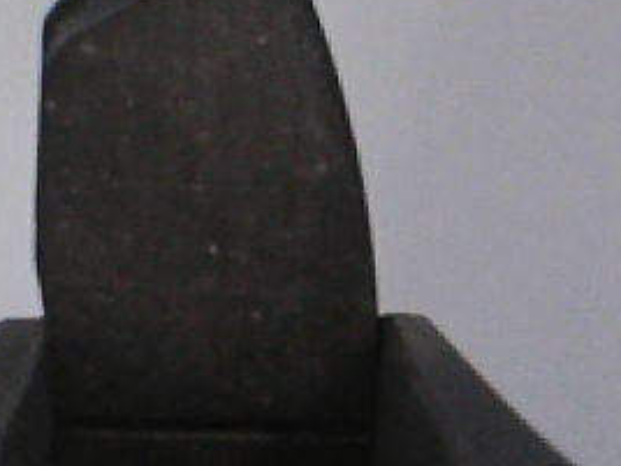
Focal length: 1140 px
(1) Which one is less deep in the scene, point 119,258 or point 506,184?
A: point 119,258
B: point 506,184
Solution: A
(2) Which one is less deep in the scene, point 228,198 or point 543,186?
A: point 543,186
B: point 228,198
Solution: B
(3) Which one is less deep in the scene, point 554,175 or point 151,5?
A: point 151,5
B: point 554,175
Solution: A
